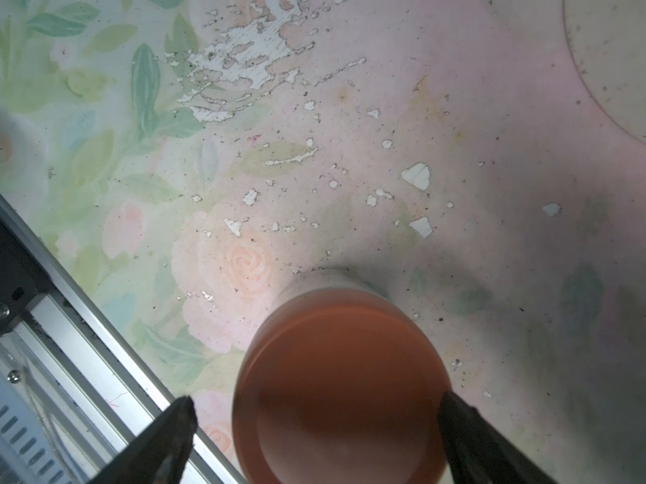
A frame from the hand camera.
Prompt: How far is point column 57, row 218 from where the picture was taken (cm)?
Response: 20.5 centimetres

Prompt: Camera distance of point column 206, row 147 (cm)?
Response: 20.7 centimetres

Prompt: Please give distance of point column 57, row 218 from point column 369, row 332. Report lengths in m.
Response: 0.257 metres

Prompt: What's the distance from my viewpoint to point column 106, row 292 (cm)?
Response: 20.5 centimetres

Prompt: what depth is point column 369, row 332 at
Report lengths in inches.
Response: 3.6 inches

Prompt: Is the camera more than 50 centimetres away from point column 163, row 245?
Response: No

